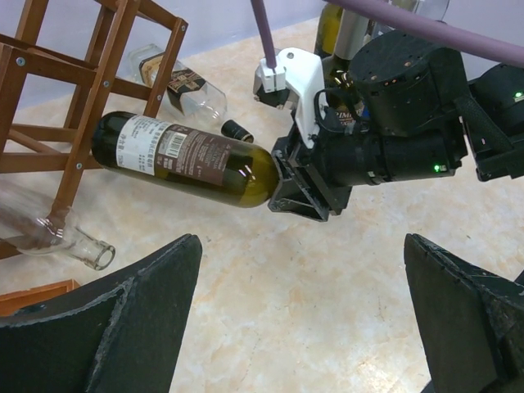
### To bring the black cap at x=229, y=127 and the gripper together by moving only the gripper, which way should it go in the camera view: left or right?
Left

### Sorting the image centre and the dark wooden wine rack at x=21, y=59 by x ascending, which comes first, the object or the centre?
The object

### If the left and right halves of the photo were swapped, would the part of the dark wooden wine rack at x=21, y=59 end up in the right half?
Yes

